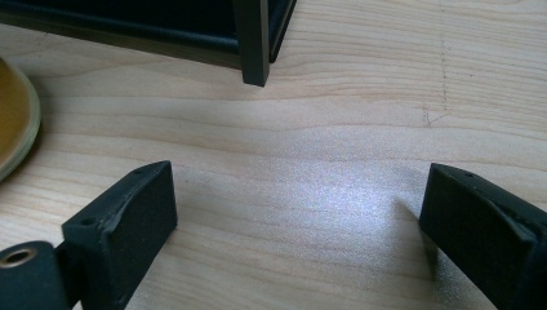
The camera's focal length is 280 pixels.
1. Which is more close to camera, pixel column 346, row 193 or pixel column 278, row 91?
pixel column 346, row 193
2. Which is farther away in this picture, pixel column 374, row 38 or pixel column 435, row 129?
pixel column 374, row 38
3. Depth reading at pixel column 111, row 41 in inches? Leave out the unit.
7.0
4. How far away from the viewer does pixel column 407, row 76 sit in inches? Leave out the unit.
6.4
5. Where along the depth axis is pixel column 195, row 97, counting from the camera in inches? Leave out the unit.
6.3
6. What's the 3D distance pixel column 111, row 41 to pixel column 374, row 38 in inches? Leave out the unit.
6.6
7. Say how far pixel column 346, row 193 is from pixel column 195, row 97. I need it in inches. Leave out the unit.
3.8
